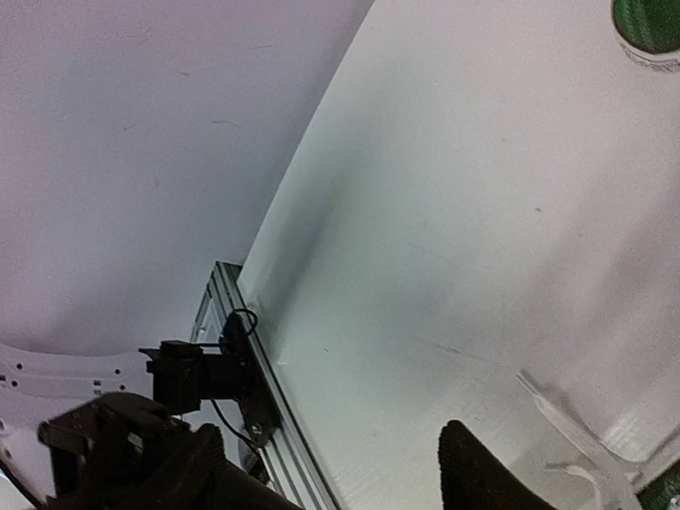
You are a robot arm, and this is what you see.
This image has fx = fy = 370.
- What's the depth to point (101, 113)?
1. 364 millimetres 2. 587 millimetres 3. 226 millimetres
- 1. 364 millimetres
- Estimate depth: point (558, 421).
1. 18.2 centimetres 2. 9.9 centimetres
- 1. 18.2 centimetres
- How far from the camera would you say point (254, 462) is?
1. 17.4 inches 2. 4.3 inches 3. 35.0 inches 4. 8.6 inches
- 1. 17.4 inches
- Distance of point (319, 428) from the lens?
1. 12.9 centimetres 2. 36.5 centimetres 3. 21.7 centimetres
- 2. 36.5 centimetres
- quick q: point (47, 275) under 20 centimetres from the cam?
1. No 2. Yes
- 1. No
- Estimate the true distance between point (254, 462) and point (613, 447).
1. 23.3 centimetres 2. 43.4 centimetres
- 2. 43.4 centimetres
